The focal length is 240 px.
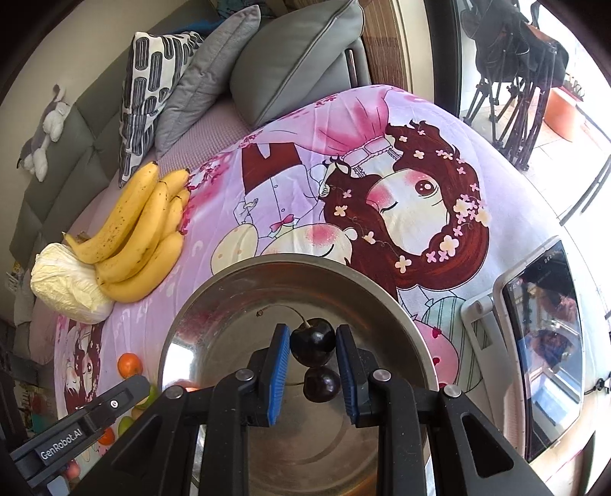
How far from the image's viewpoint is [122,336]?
9.86 inches

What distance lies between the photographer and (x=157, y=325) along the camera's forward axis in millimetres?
234

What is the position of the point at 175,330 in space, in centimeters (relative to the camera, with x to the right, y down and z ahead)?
(-12.4, 5.6, 18.6)

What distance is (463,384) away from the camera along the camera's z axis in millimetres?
126

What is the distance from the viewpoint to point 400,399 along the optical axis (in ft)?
0.205

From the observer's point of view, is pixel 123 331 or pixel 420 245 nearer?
pixel 420 245

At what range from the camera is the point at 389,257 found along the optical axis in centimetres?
17.8

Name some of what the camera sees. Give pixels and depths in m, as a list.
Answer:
- dark cherry (312,343): 0.119 m
- dish (199,305): 0.193 m
- stand (488,350): 0.128 m

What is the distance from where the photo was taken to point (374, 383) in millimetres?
73

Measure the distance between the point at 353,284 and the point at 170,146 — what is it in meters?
0.530

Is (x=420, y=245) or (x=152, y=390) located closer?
(x=420, y=245)

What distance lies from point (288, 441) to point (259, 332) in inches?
3.85

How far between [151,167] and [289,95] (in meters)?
0.253

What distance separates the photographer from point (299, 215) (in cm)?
22.3

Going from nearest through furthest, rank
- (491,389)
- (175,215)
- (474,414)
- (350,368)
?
1. (474,414)
2. (350,368)
3. (491,389)
4. (175,215)

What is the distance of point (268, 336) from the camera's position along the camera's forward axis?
190 mm

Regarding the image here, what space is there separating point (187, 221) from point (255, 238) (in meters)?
0.139

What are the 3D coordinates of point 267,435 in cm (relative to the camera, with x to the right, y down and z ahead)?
(-3.5, 13.7, 15.6)
